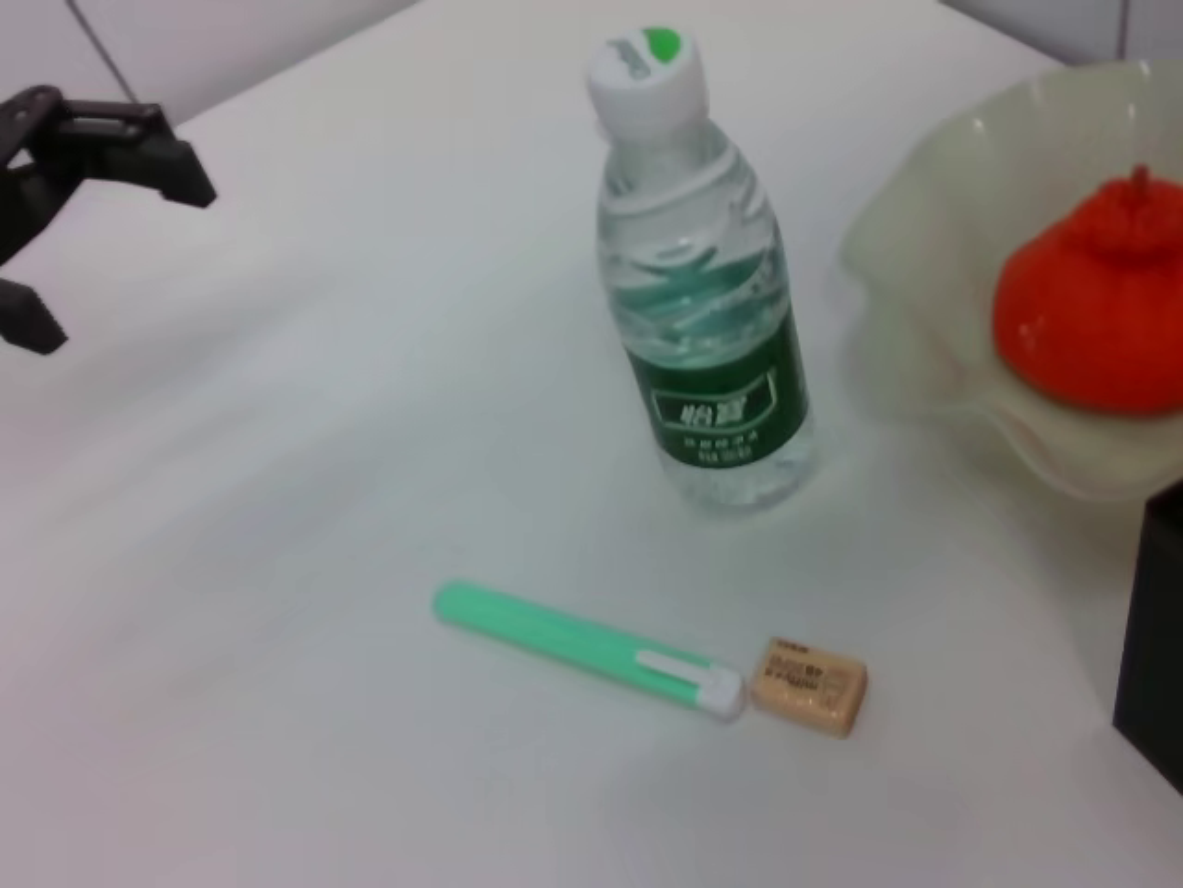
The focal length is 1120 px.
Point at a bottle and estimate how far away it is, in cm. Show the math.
Position in the image: (701, 370)
Edges: (602, 289), (783, 251)
Size in the image = √((783 - 602)² + (289 - 251)²) = 185 px
Real size ≈ 5.8 cm
Distance from the camera = focal length · real size / size in the image = 1120 · 5.8 / 185 = 35.1 cm
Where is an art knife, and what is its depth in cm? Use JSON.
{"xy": [575, 650], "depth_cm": 39.2}
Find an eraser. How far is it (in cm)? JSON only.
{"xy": [806, 681], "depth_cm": 35.7}
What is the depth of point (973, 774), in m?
0.337
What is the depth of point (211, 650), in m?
0.447
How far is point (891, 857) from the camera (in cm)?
32.8
